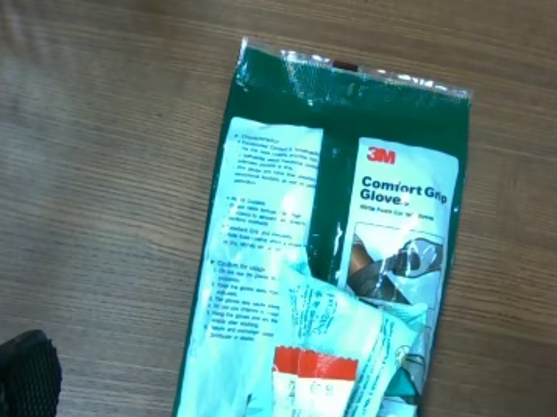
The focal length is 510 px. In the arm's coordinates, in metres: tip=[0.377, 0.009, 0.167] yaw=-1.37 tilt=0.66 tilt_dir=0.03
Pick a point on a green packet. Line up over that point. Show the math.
Green packet: at (337, 188)
Where the gripper would land: (284, 309)
Gap right in the picture ≈ 0.027 m
Gap up in the picture ≈ 0.063 m
Picture right, in the arm's axes = (cos(yaw), sin(yaw)) = (cos(-1.37), sin(-1.37)) = (0.199, -0.980)
Picture up, in the arm's axes = (-sin(yaw), cos(yaw)) = (0.980, 0.199)
Move = gap right * picture right + gap up * picture up = 0.027 * (0.199, -0.980) + 0.063 * (0.980, 0.199) = (0.067, -0.014) m
New position = tip + move = (0.377, 0.009) + (0.067, -0.014) = (0.444, -0.005) m
Length of the move = sqrt(0.067^2 + (-0.014)^2) = 0.068 m
Lined up already (within 0.02 m)? 0.068 >= 0.02, so no
